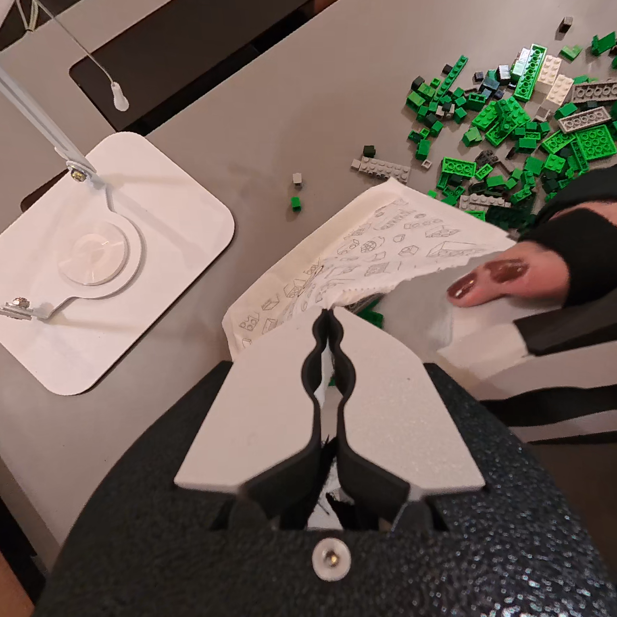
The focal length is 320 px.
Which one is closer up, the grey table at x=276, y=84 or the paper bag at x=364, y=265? The closer one is the paper bag.
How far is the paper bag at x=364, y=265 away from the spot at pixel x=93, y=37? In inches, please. I'd say 16.4 inches.
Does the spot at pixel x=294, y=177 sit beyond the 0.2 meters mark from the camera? Yes.
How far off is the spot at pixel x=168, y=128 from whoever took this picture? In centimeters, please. Roughly 35.3 centimeters from the viewpoint.
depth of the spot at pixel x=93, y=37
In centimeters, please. Somewhere near 38.3 centimeters.
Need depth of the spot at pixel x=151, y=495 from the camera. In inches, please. It's about 2.4 inches away.
